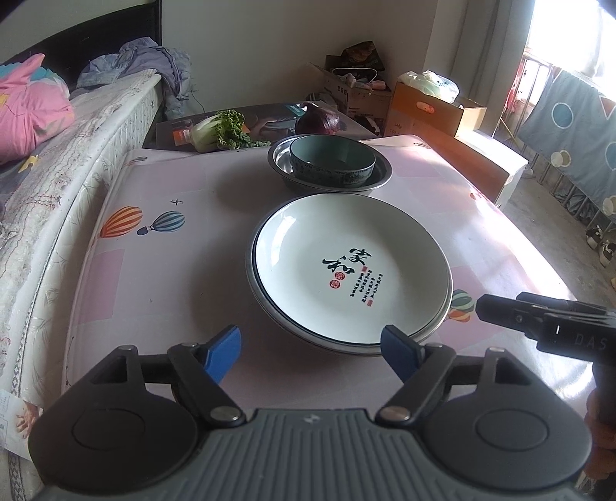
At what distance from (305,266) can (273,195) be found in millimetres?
140

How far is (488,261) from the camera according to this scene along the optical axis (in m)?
0.331

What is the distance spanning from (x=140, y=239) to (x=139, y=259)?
0.112 feet

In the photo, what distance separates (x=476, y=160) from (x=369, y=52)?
3.520 feet

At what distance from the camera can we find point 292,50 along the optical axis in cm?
140.8

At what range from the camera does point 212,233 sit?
1.033ft

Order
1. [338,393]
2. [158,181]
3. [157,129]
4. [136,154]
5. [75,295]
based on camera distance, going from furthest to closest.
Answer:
[157,129]
[136,154]
[158,181]
[75,295]
[338,393]

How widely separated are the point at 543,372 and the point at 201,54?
6.299ft

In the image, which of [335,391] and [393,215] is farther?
[393,215]

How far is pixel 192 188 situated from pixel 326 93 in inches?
62.98

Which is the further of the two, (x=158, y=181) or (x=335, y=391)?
(x=158, y=181)

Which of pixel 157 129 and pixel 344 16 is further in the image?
pixel 344 16

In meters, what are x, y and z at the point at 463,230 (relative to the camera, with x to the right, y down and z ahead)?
(0.220, -0.046, 0.368)

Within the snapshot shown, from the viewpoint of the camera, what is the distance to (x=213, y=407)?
0.203ft

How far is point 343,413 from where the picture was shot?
60 millimetres

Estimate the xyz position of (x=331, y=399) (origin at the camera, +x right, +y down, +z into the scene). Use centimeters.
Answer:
(1.7, 10.5, 20.5)

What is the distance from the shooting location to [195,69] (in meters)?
1.326

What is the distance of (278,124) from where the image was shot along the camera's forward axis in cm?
67.8

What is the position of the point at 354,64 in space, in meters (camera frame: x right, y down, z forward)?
(0.268, -1.191, 1.418)

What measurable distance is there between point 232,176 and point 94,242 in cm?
21.9

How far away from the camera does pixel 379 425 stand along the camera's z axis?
0.057 metres

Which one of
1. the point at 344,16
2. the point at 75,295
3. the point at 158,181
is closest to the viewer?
the point at 75,295

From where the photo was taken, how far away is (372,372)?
0.222 metres
